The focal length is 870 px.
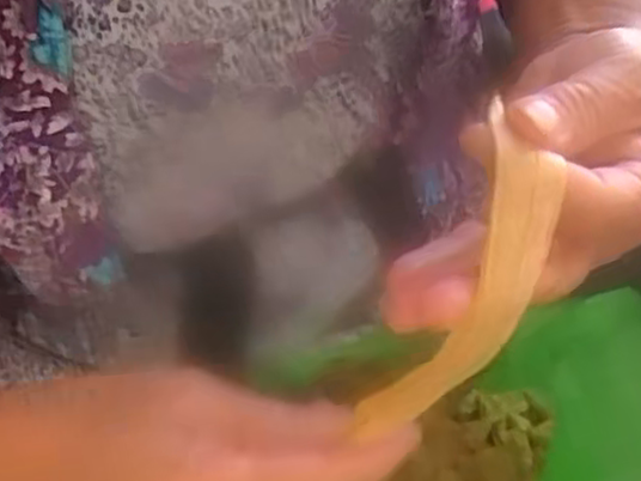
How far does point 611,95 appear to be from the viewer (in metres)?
0.278

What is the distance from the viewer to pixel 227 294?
15.78 inches

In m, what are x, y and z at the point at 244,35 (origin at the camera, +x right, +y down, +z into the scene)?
(-0.026, -0.071, 0.303)

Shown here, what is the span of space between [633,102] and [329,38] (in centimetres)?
11.7

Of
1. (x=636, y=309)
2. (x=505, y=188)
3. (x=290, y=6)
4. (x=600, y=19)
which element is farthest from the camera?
(x=636, y=309)

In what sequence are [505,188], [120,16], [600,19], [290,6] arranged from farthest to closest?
[600,19]
[290,6]
[120,16]
[505,188]

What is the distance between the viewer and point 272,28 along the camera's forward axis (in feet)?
1.029

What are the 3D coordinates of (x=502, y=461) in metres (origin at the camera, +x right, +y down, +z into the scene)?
(0.128, 0.155, 0.612)

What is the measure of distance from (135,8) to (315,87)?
104 mm

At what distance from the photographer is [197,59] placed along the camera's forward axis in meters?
0.301

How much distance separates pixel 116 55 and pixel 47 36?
0.025m

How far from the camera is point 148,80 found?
30.4cm

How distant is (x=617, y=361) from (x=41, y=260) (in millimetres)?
306

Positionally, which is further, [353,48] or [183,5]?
[353,48]

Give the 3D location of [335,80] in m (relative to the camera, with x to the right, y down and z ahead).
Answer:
(0.006, -0.067, 0.364)

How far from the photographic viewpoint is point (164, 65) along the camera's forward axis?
0.299m

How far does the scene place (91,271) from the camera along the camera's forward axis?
328 mm

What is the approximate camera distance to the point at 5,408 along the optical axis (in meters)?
0.294

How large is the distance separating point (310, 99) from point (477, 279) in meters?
0.143

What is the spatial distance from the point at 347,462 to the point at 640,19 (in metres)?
0.203

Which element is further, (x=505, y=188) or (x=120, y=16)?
(x=120, y=16)

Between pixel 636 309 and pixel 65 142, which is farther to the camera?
pixel 636 309

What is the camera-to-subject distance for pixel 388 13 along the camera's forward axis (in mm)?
345
